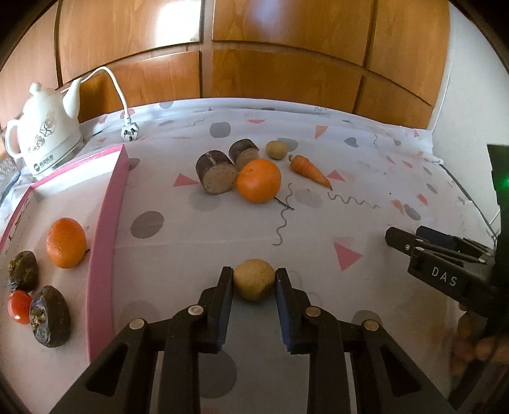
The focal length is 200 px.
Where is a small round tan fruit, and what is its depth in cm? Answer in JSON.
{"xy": [253, 283], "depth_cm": 10.3}
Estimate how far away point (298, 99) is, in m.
0.384
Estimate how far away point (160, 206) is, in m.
0.161
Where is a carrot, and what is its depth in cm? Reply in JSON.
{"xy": [309, 170], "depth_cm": 21.3}
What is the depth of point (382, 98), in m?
0.376
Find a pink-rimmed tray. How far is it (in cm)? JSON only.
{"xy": [105, 229], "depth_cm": 11.3}
